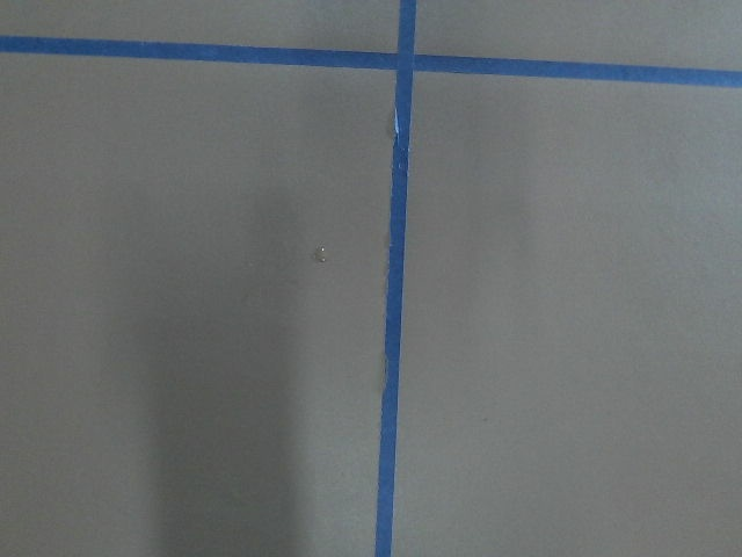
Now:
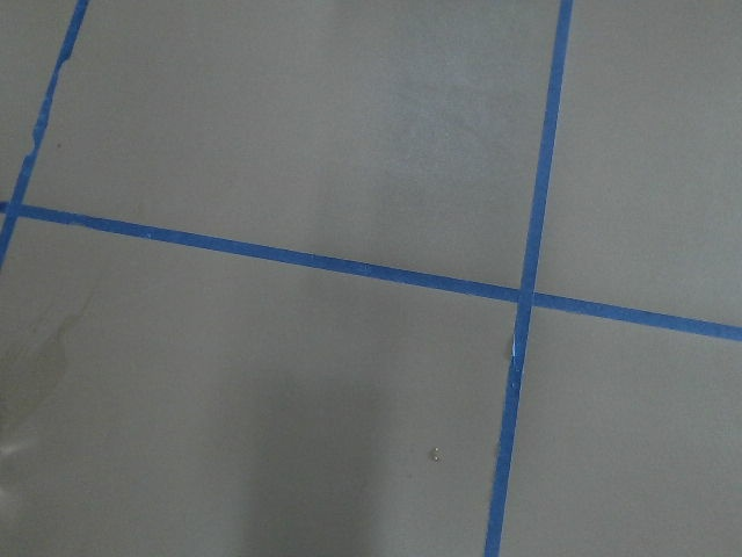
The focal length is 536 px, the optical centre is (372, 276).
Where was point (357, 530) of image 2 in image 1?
[245, 347]
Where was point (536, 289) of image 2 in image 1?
[416, 50]
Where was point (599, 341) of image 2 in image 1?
[493, 103]
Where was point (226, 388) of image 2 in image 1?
[67, 215]
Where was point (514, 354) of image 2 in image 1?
[397, 130]
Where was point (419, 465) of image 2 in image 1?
[303, 269]
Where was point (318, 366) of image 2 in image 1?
[171, 175]
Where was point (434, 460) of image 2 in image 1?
[319, 261]
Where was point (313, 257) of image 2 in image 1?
[144, 45]
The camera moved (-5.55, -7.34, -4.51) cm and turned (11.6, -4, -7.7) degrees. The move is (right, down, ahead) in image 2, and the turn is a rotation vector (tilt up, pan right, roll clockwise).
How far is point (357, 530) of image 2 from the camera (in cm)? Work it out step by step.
Same point in image 1: (245, 347)
Lens distortion: small
Corrected for the turn = (245, 347) rotated by (-11.6, 4, 7.7) degrees = (263, 444)
Parallax in x = 263 - 357 = -94 px
Pixels from centre = 263 - 372 = -109 px
Depth = (focal length * move right - pixels from centre * move ahead) / parallax = (536 * (-5.55) - (-109) * (-4.51)) / (-94) = (-2974.8 - 491.59) / (-94) = -3466.39 / (-94) = 36.9 cm
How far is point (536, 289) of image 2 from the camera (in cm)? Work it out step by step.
Same point in image 1: (416, 50)
Lens distortion: small
Corrected for the turn = (416, 50) rotated by (-11.6, 4, 7.7) degrees = (472, 177)
Parallax in y = 177 - 289 = -112 px
Pixels from centre = 177 - 276 = -99 px
Depth = (focal length * move down - pixels from centre * move ahead) / parallax = (536 * (-7.34) - (-99) * (-4.51)) / (-112) = (-3934.24 - 446.49) / (-112) = -4380.73 / (-112) = 39.1 cm
